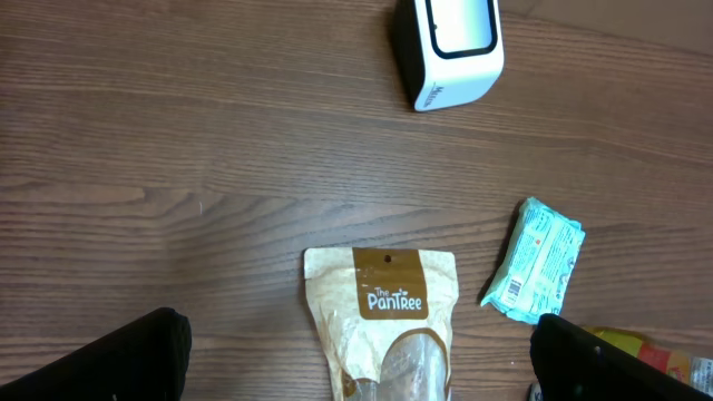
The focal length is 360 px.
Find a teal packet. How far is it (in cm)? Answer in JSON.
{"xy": [528, 287], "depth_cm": 35.9}
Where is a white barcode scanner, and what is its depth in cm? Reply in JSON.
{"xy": [447, 37], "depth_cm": 33.2}
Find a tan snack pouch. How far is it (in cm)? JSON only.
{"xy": [382, 291], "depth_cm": 31.5}
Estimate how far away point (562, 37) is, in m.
0.462
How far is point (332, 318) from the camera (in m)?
0.295
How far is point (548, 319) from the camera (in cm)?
9.0
